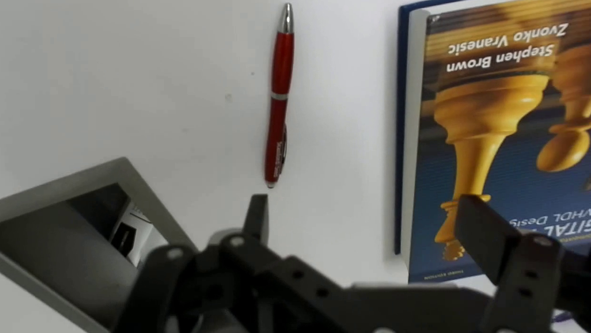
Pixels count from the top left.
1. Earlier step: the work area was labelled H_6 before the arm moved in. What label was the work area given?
The work area was labelled H_6.
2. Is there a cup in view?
No, there is no cup in view.
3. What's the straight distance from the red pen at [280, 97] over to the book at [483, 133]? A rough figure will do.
Approx. 5 inches
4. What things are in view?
Red pen, book, grey-framed opening, black gripper, white surface
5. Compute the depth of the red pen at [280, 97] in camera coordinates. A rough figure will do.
Approx. 10 inches
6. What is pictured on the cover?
It shows golden-yellow chess pieces against a dark background.
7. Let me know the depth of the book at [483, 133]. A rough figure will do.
Approx. 9 inches
